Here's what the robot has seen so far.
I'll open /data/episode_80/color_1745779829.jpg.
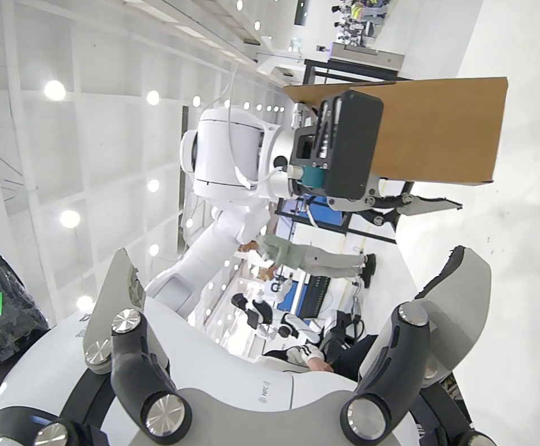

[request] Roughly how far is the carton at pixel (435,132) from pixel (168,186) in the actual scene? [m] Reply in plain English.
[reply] Estimated: 4.88 metres.
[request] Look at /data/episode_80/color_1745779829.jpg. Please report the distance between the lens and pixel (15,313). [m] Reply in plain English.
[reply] The depth is 0.48 metres.
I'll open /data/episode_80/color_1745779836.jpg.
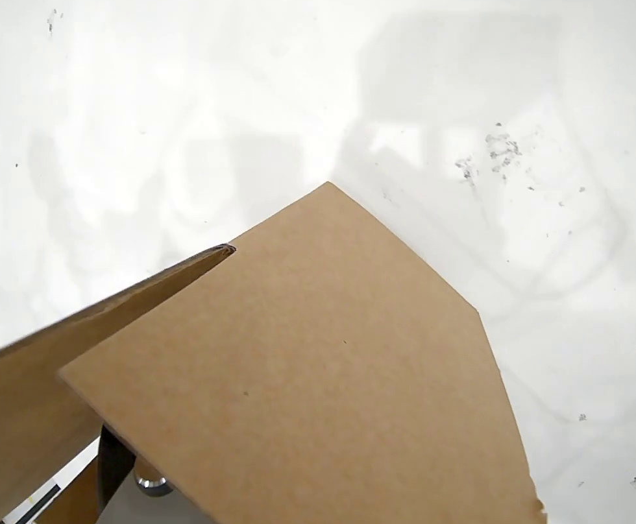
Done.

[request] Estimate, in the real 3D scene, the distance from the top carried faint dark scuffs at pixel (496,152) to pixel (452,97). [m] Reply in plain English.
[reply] Best guess: 0.03 metres.
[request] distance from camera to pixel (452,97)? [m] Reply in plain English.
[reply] Its depth is about 0.13 metres.
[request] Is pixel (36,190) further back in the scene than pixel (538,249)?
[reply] yep
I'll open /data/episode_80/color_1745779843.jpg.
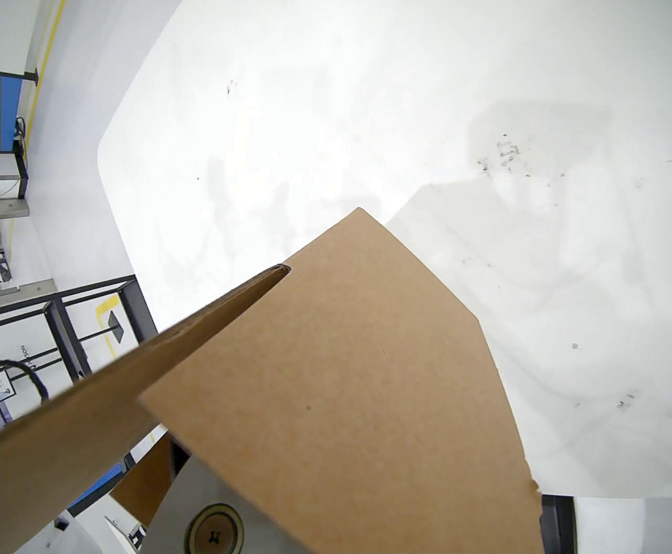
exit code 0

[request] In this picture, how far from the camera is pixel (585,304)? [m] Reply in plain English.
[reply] Estimated at 0.15 metres.
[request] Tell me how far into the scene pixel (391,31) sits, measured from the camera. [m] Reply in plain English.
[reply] It's roughly 0.17 metres from the lens.
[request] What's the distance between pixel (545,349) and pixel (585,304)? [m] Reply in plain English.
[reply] Best guess: 0.04 metres.
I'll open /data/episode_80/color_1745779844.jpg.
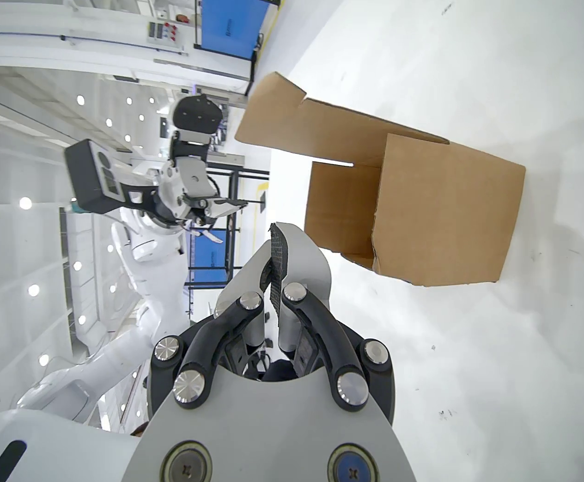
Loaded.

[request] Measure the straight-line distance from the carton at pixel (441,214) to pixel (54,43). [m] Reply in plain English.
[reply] Looks like 4.85 metres.
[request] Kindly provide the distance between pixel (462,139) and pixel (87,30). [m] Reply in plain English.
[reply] It comes to 4.80 metres.
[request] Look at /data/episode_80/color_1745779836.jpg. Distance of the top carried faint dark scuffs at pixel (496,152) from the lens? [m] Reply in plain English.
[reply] Roughly 0.14 metres from the viewpoint.
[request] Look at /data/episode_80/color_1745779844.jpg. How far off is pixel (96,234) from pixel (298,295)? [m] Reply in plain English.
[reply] About 6.04 metres.
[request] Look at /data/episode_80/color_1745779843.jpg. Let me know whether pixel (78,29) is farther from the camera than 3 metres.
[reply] nope
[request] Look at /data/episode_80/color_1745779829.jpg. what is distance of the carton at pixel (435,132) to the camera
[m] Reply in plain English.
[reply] Estimated at 0.22 metres.
